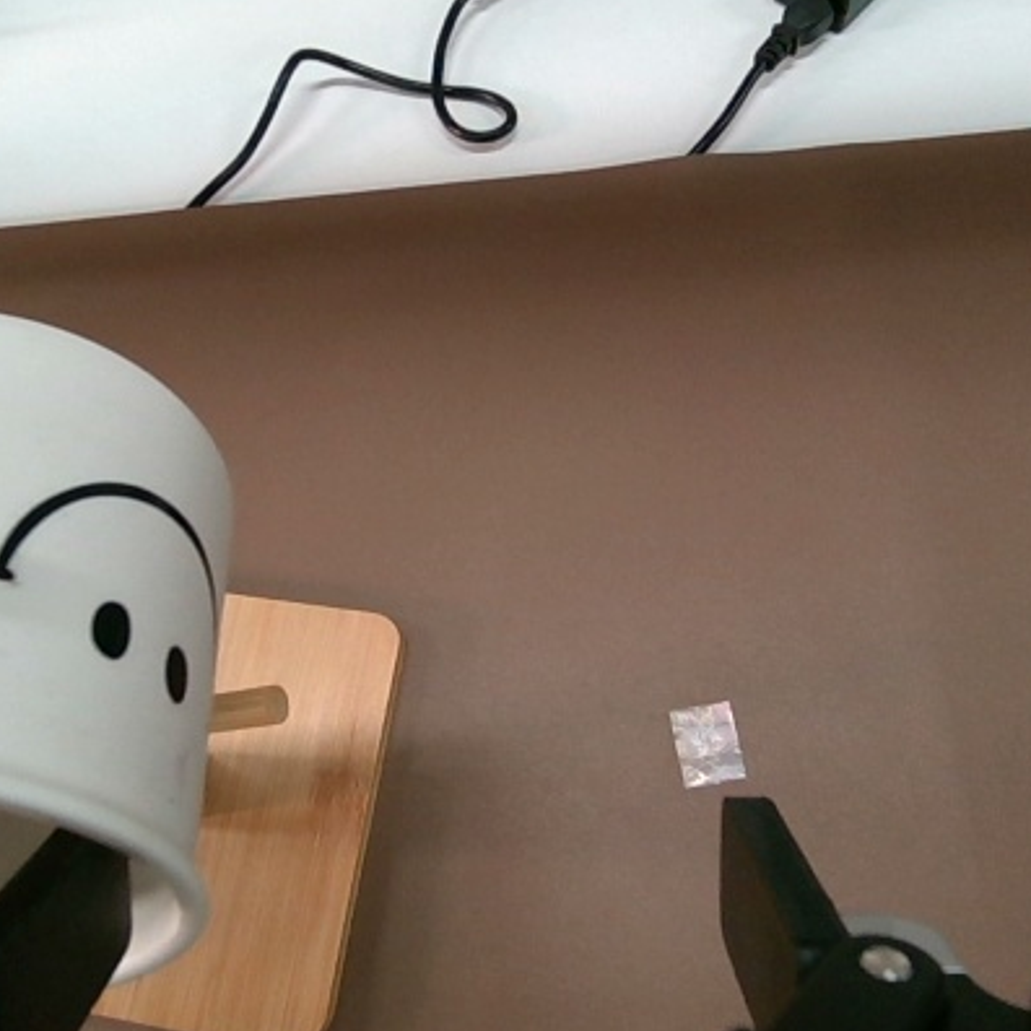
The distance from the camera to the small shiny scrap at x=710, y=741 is 0.391 meters.
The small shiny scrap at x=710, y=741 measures 0.025 meters across.
